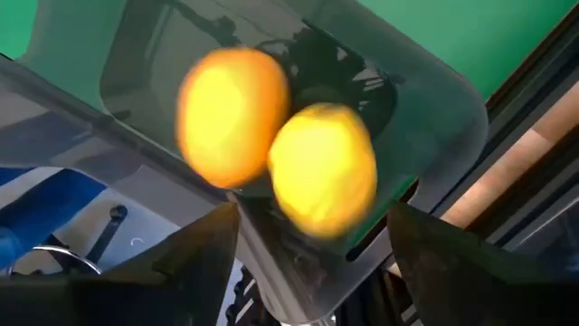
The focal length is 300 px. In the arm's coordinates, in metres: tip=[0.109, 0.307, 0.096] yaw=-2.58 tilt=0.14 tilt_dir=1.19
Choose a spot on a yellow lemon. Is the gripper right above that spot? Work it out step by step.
Yellow lemon: pixel (322, 159)
Going straight down, the gripper lands at: (318, 193)
Offset right in the picture ≈ 0.000 m
Offset up in the picture ≈ 0.014 m
Picture right, in the arm's axes = (cos(yaw), sin(yaw)) = (cos(-2.58), sin(-2.58)) = (-0.846, -0.533)
Picture up, in the arm's axes = (-sin(yaw), cos(yaw)) = (0.533, -0.846)
Move = offset right × picture right + offset up × picture up = 0.000 × (-0.846, -0.533) + 0.014 × (0.533, -0.846) = (0.007, -0.012) m
Goal = tip + move = (0.109, 0.307) + (0.007, -0.012) = (0.116, 0.295) m
Length of the move = √(0.007² + (-0.012)²) = 0.014 m
Lined up (within 0.02 m)? 0.014 < 0.02, so yes
